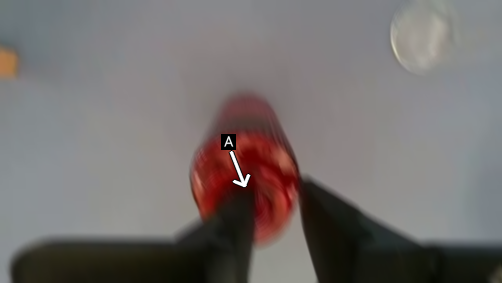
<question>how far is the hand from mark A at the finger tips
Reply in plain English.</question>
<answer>Mark A is located 2.0 centimetres from the end effector's fingertips.</answer>
